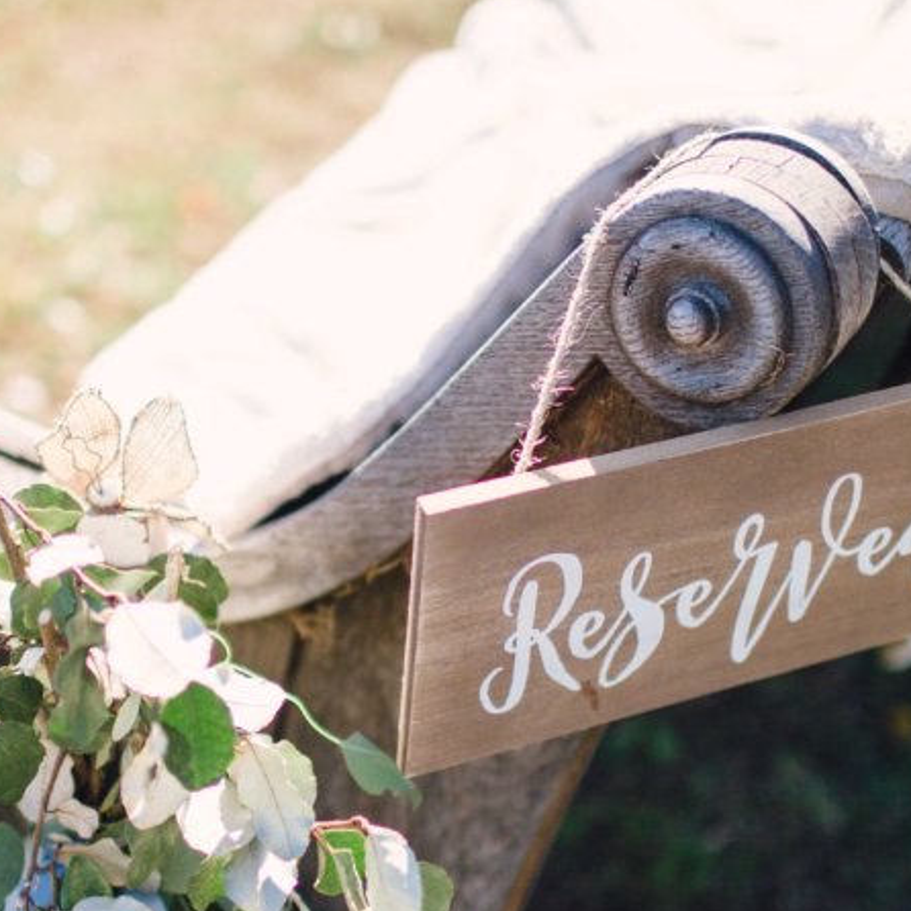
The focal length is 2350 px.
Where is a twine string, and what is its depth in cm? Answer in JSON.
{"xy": [560, 348], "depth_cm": 94.3}
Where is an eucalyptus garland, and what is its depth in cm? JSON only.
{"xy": [131, 836], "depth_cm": 98.1}
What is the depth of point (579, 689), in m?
0.963
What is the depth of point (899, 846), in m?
1.707
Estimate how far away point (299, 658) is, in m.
1.138
